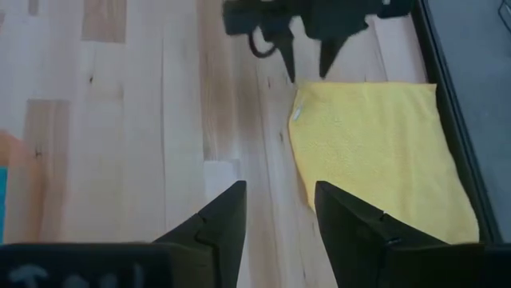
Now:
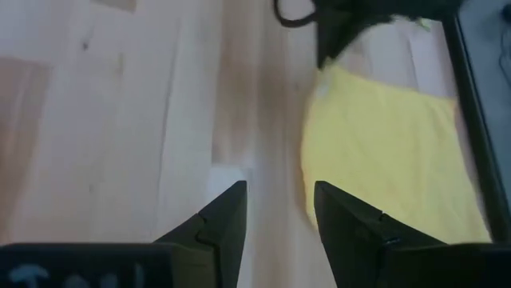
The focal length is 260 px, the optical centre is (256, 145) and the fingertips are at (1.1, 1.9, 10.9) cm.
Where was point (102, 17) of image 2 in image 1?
[100, 53]
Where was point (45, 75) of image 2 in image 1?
[66, 109]
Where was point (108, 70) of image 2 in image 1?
[112, 97]
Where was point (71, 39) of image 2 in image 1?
[79, 76]
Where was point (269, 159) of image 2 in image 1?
[253, 153]
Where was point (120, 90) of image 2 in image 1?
[123, 111]
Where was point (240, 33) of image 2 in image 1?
[215, 47]
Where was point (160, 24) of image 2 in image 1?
[148, 51]
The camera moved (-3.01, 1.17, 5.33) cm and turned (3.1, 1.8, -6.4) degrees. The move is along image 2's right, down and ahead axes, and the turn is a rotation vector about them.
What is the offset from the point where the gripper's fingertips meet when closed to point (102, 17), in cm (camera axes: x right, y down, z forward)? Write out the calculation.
Same point in image 1: (100, 53)
Lens distortion: small
With the camera's turn undone = (100, 53) rotated by (-3.1, -1.8, 6.4) degrees = (102, 50)
Disparity in y = 50 - 17 = 33 px
Pixels from centre = 50 - 145 = -95 px
Depth = (focal length * move down - pixels from centre * move ahead) / disparity = (260 * 1.17 - (-95) * 5.33) / 33 = (304.2 - (-506.35)) / 33 = 810.55 / 33 = 24.6 cm
Right of the camera ≈ -14.8 cm
Down from the camera ≈ -12.4 cm
Offset = (right, down, depth) - fingertips = (-14.8, -12.4, 24.6) - (1.1, 1.9, 10.9) = (-15.9, -14.3, 13.7) cm
If I closed now, would that point be between the fingertips? no
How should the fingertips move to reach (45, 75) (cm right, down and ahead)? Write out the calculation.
Same point in image 1: (66, 109)
Lens distortion: small
With the camera's turn undone = (66, 109) rotated by (-3.1, -1.8, 6.4) degrees = (59, 101)
Disparity in y = 101 - 75 = 26 px
Pixels from centre = 101 - 145 = -44 px
Depth = (focal length * move down - pixels from centre * move ahead) / disparity = (260 * 1.17 - (-44) * 5.33) / 26 = (304.2 - (-234.52)) / 26 = 538.72 / 26 = 20.7 cm
Right of the camera ≈ -17.0 cm
Down from the camera ≈ -5.7 cm
Offset = (right, down, depth) - fingertips = (-17.0, -5.7, 20.7) - (1.1, 1.9, 10.9) = (-18.1, -7.6, 9.8) cm
If I closed now, would that point be between the fingertips? no
